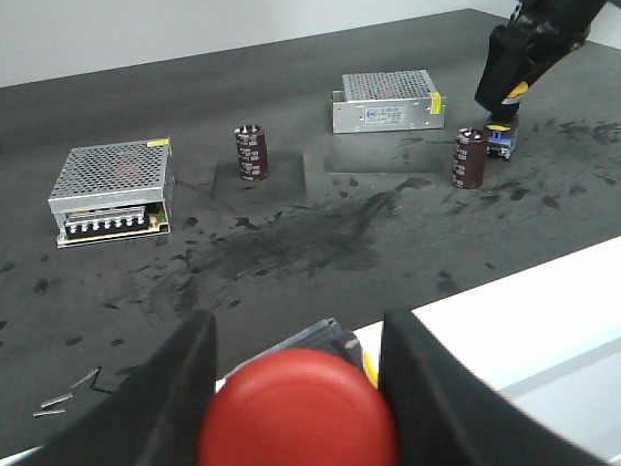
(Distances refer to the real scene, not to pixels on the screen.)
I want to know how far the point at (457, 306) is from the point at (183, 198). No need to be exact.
About 29 centimetres
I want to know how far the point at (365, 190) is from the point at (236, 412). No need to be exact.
About 45 centimetres
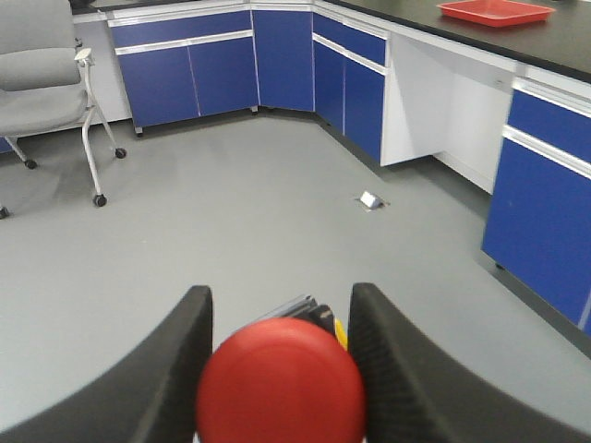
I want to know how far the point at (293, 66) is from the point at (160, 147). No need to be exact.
About 91 centimetres
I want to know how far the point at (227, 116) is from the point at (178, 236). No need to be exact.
About 132 centimetres
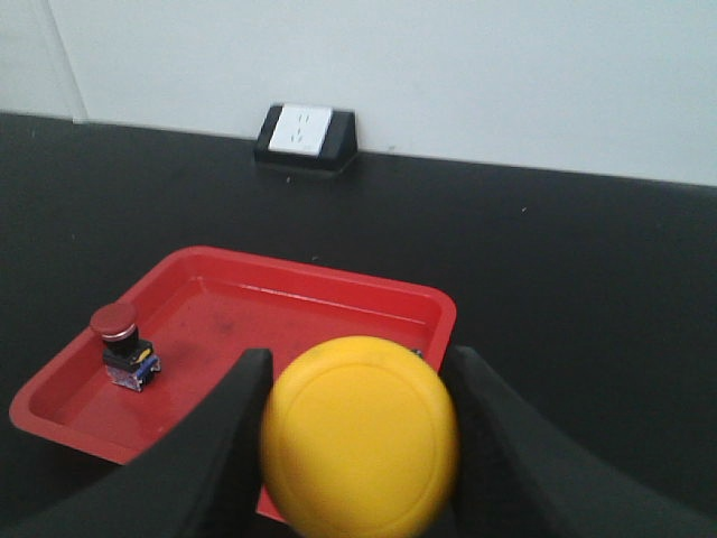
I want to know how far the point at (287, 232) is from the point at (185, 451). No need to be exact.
About 64 centimetres
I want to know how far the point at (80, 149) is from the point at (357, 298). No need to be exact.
About 67 centimetres
